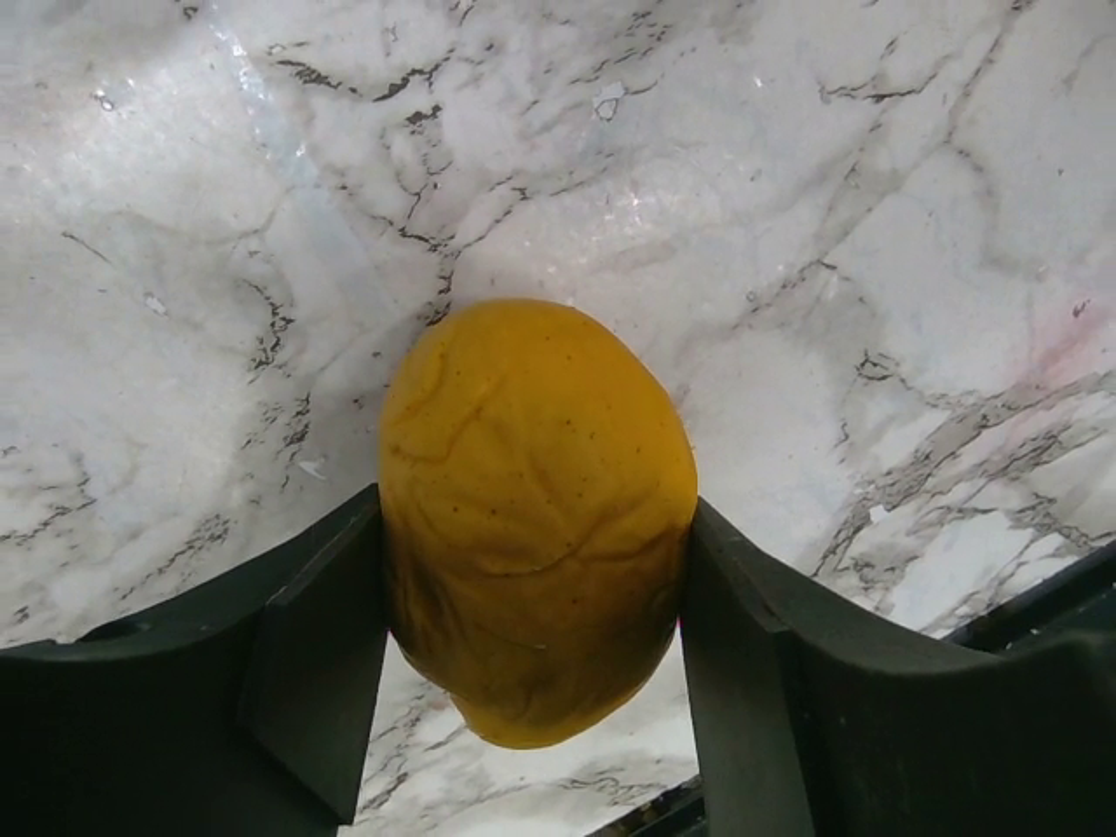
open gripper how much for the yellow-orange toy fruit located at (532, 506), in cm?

Approximately 5.7 centimetres

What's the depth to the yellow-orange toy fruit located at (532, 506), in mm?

Approximately 112 millimetres

